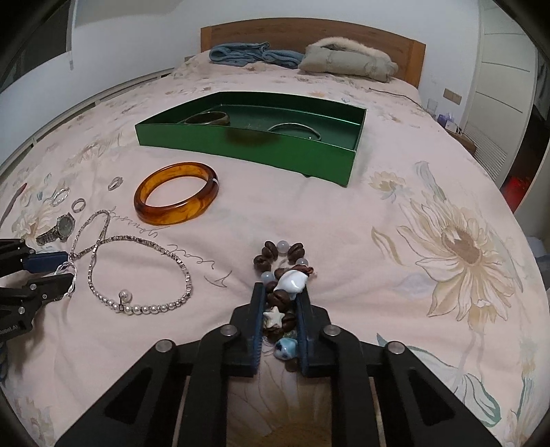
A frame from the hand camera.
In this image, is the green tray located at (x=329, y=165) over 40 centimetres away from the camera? No
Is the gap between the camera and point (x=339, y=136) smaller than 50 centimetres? Yes
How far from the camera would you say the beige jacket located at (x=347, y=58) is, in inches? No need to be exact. 32
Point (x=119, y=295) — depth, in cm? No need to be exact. 10
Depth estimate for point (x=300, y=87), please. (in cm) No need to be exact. 58
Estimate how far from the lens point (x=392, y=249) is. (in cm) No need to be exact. 13
